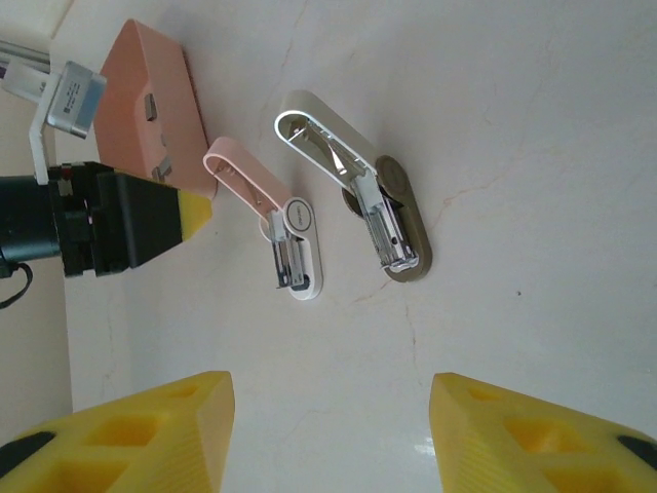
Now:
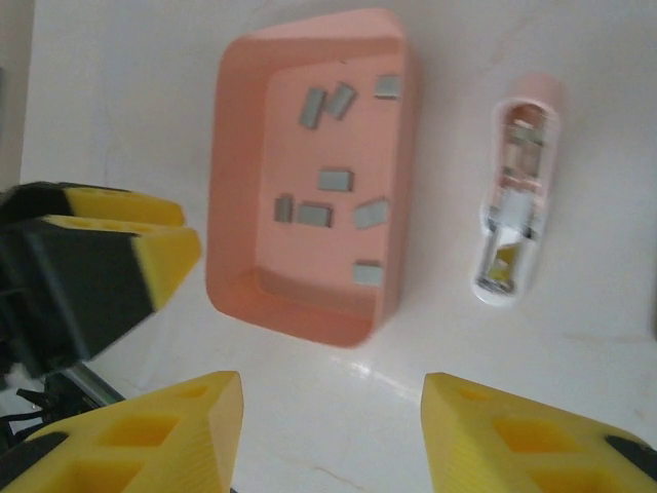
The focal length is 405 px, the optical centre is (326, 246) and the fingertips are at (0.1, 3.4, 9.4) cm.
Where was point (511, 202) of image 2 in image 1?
[275, 220]
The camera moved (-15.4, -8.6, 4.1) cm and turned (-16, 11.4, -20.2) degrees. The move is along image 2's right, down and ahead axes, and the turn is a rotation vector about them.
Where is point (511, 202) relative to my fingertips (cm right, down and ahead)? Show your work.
Same point in image 1: (275, 220)
Lens distortion: small
With the camera's turn undone = (275, 220) rotated by (16, -11.4, 20.2) degrees = (220, 66)
Shift in x = 220 − 511 = -291 px
Pixels from centre = 220 − 326 = -106 px
Depth = (focal length × move right − pixels from centre × move ahead) / shift = (405 × (-15.4) − (-106) × 4.1) / (-291) = (-6237 − (-434.6)) / (-291) = -5802.4 / (-291) = 19.9 cm
Right of the camera = (x − centre x) × depth / focal length = (511 − 326) × 19.9 / 405 = 9.1 cm
Down from the camera = (y − centre y) × depth / focal length = (202 − 246) × 19.9 / 405 = -2.2 cm
Offset = (right, down, depth) − fingertips = (9.1, -2.2, 19.9) − (0.1, 3.4, 9.4) = (9.0, -5.6, 10.5) cm
Between the fingers? no
